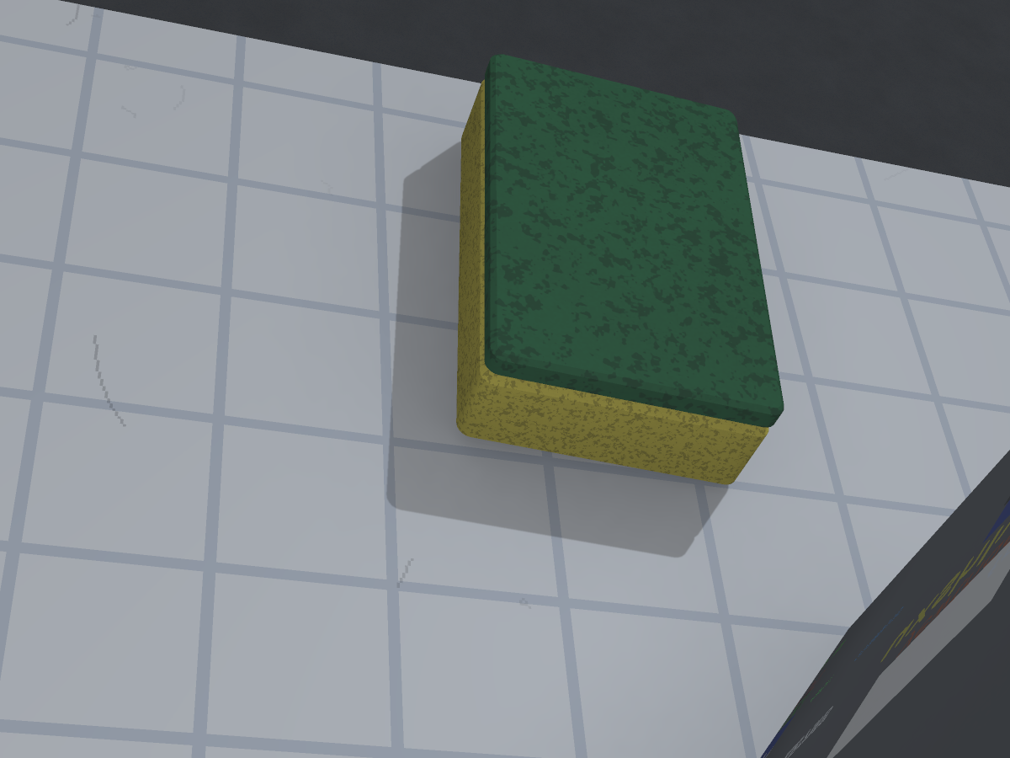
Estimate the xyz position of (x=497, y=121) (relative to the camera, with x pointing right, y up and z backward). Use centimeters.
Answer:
(-0.2, 5.5, -32.3)

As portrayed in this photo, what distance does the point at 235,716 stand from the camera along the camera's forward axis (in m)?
0.247

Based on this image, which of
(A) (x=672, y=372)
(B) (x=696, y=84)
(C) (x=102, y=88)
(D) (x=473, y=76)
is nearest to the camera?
(A) (x=672, y=372)

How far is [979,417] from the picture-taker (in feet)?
1.147

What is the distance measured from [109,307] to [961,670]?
0.198 meters

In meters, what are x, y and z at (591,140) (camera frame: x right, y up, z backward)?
(0.019, 0.052, -0.329)

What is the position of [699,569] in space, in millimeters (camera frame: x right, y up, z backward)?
(38, -37, -296)

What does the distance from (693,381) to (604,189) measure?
52 millimetres

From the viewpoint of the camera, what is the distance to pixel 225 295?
0.304 meters

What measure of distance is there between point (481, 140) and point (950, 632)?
191mm

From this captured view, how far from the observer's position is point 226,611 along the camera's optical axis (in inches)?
10.19

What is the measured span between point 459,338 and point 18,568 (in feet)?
0.331

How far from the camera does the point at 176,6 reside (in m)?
1.351

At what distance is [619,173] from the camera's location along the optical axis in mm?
324

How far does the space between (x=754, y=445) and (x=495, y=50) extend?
1.199 metres

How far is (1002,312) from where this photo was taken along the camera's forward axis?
14.87 inches

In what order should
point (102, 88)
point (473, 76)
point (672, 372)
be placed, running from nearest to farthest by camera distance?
1. point (672, 372)
2. point (102, 88)
3. point (473, 76)

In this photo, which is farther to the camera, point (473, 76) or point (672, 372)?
point (473, 76)

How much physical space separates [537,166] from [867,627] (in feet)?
0.387

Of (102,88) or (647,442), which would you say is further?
(102,88)

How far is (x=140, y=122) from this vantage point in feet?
1.078

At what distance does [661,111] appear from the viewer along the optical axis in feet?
1.126

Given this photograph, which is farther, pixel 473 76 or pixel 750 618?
pixel 473 76
